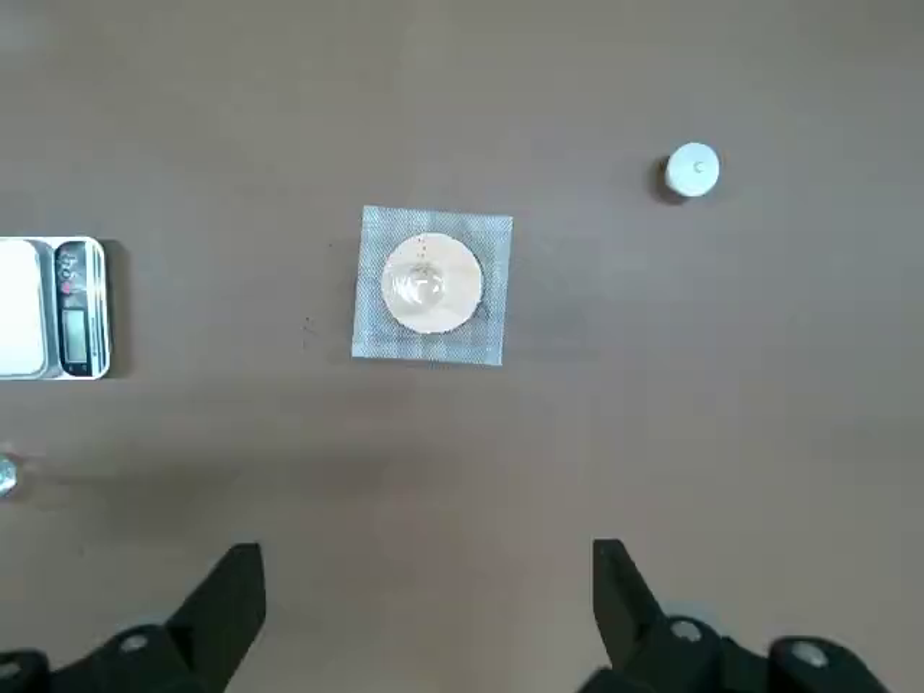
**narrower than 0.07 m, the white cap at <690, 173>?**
yep

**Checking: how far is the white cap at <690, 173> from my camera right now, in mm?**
547 mm

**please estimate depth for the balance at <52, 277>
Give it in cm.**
56.9 cm

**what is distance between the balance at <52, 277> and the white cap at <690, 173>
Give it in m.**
0.653 m

